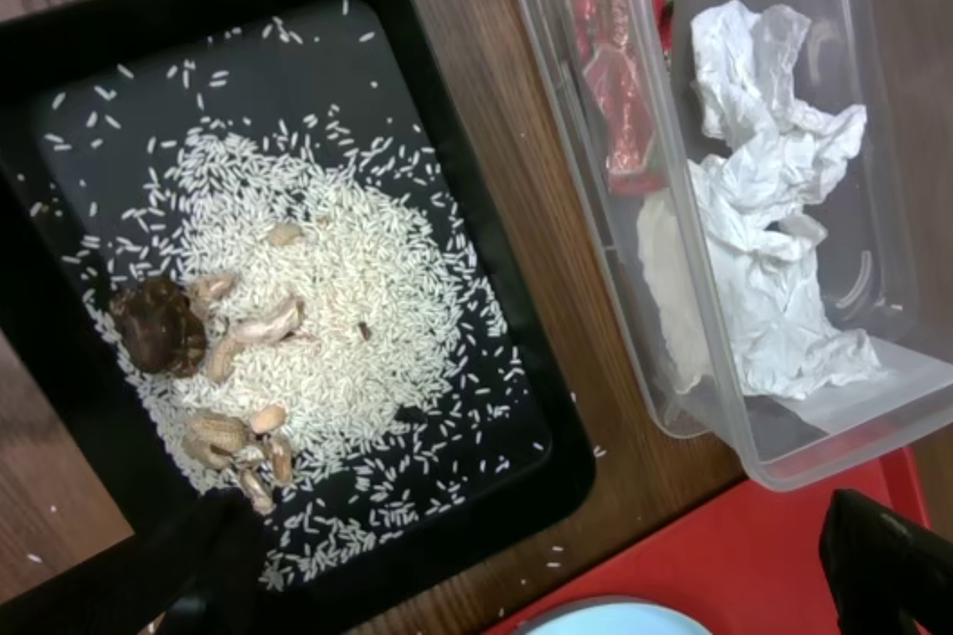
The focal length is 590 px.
fingertips to the red serving tray at (728, 569), full move in tool frame pls
I need it in cm. -> 11.7 cm to the right, then 23.6 cm down, then 18.9 cm forward
how far is the black tray at (49, 49) away from the gripper tips
I need it in cm. -> approx. 27.2 cm
